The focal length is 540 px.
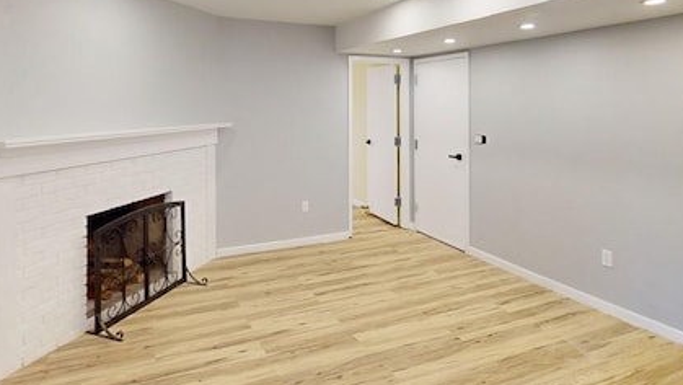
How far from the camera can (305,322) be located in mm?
3769

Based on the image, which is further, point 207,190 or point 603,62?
point 207,190

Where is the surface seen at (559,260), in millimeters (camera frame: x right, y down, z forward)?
(1742, 539, 4201)

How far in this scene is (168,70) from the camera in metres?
4.53

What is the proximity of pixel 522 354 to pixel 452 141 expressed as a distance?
2848 mm

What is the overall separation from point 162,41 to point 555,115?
3155mm

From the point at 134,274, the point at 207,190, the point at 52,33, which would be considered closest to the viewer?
the point at 52,33

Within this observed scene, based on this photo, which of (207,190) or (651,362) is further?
(207,190)

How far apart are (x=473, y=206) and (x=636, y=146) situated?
6.59 feet

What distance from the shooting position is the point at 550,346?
324 cm

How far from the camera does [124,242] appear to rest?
4208 mm

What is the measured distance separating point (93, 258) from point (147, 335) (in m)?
0.61

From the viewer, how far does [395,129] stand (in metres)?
6.59

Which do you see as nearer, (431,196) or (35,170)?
(35,170)

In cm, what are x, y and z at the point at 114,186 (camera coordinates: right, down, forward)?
(-156, -4, 388)

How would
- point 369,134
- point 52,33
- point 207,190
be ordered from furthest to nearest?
1. point 369,134
2. point 207,190
3. point 52,33

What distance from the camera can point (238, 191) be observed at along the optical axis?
5522 mm

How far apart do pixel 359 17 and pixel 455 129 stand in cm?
147

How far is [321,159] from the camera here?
233 inches

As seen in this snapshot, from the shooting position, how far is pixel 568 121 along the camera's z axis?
4.02m

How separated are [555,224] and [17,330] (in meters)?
3.70

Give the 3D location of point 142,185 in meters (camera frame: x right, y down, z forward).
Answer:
(-1.49, -0.06, 4.21)

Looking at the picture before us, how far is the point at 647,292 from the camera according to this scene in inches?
136
